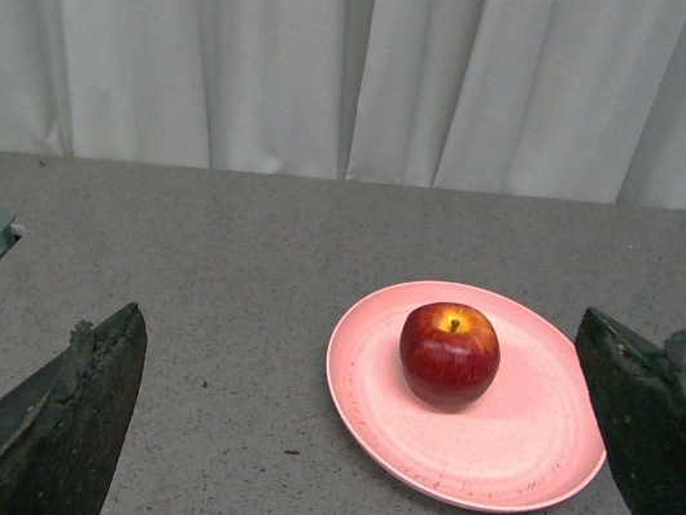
Query: left or right: the plate at 519,450 position relative to gripper in the image? Answer in JSON.
Result: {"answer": "right"}
Query: Horizontally, is the apple to the left or right of the gripper in the frame? Answer in JSON.
Result: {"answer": "right"}
Query: To be placed on the plate at 519,450, does the apple have to go down or up in the frame? Answer in JSON.
Result: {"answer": "down"}
